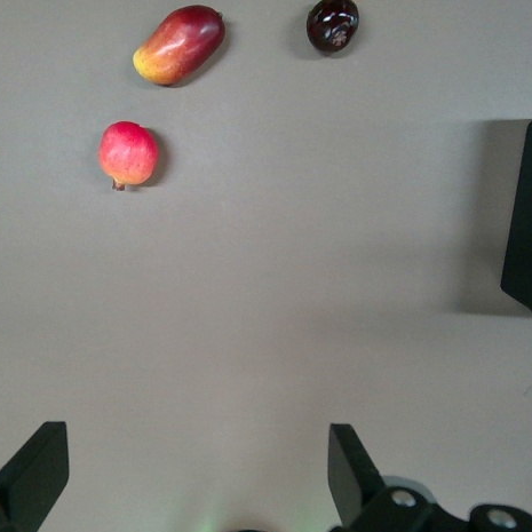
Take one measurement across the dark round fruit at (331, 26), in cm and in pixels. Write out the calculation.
True size ≈ 5.8 cm
Edge pixels: (307, 26), (357, 26)
Size in the image = 357 - 307 = 50 px
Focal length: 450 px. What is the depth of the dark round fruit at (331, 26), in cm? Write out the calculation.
Distance from the camera = focal length × true size / size in the image = 450 × 5.8 / 50 = 52.2 cm
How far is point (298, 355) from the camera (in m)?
0.643
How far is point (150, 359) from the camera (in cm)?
67.3
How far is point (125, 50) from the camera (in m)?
0.591
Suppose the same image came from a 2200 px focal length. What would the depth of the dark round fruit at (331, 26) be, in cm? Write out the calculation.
Distance from the camera = focal length × true size / size in the image = 2200 × 5.8 / 50 = 255.2 cm
